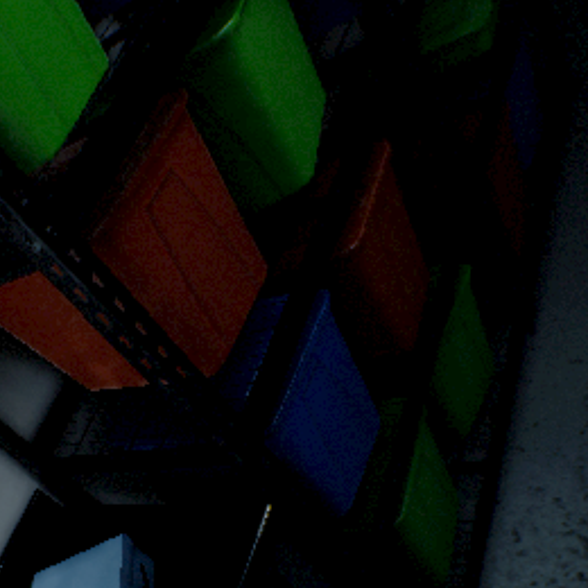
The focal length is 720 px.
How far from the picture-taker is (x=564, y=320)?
2.44 meters

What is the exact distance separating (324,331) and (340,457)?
0.27 metres

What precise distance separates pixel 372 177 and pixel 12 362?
2.92 feet

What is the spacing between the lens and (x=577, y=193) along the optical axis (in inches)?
112

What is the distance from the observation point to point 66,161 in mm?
1432

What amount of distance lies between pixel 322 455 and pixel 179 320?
17.3 inches

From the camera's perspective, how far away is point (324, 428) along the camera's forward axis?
147cm

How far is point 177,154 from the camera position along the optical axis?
49.9 inches

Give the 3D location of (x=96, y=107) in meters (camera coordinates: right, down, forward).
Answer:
(-0.42, -0.38, 1.58)

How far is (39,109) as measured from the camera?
106 centimetres

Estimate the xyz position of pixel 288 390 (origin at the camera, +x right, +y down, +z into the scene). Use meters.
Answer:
(-0.02, 0.18, 1.35)

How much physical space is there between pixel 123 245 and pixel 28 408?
1.95ft

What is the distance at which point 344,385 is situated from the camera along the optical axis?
1.56 meters

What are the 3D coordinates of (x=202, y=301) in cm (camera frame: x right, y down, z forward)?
(-17, 2, 129)

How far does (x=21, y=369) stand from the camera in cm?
153

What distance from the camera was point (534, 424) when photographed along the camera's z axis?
2.19 meters
